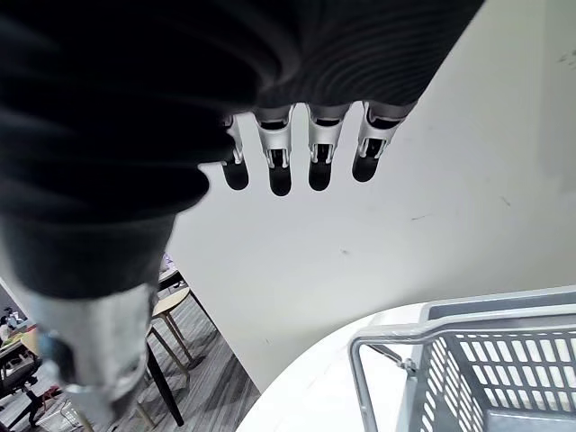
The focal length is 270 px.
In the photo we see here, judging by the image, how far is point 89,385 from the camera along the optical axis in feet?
0.23

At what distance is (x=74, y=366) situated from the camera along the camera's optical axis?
6.7cm

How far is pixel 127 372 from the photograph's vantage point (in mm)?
75

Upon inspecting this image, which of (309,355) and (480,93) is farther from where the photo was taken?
(309,355)

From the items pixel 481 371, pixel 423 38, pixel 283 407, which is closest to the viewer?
pixel 423 38

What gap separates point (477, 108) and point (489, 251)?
296 mm

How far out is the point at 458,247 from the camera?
0.59 metres

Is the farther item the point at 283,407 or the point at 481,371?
the point at 283,407

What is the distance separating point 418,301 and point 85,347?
2.368 feet

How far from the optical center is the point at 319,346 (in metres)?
0.69

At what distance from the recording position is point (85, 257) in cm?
5.5

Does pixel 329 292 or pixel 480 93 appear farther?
pixel 329 292

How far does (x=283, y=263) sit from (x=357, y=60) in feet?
2.08

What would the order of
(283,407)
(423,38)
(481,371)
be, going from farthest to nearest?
(283,407), (481,371), (423,38)

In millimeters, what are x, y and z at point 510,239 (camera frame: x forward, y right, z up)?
(567, 482, -28)

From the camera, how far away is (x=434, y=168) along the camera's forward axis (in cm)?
55.2

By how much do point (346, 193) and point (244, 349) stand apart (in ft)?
1.81

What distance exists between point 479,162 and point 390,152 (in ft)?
0.56

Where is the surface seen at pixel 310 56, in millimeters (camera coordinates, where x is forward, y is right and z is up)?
(63, 7, 39)

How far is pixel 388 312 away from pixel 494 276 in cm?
24.3

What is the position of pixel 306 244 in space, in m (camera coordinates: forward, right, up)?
(0.656, 0.062, -0.043)

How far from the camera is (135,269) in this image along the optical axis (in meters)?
0.06

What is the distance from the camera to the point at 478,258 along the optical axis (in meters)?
0.59
